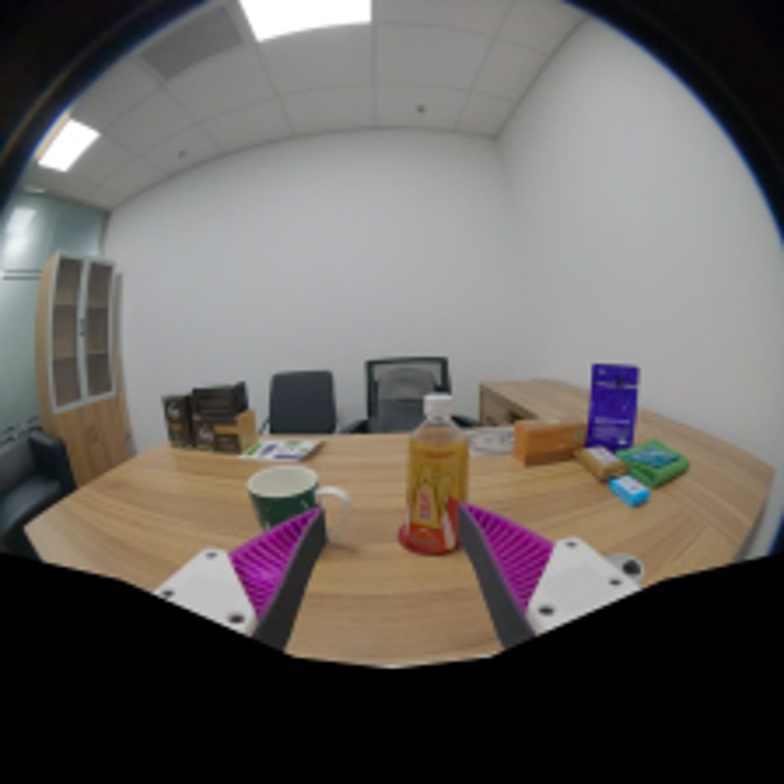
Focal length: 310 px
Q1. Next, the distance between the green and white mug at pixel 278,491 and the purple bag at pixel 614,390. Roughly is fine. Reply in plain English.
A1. Best guess: 654 millimeters.

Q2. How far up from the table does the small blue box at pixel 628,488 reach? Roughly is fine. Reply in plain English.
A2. Its top is 23 millimeters up.

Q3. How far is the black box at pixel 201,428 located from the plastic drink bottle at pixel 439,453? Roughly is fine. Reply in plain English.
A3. Around 640 millimeters.

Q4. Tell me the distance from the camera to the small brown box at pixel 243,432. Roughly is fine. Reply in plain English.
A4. 675 millimeters, roughly.

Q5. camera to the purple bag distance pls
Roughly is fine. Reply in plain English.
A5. About 527 millimeters.

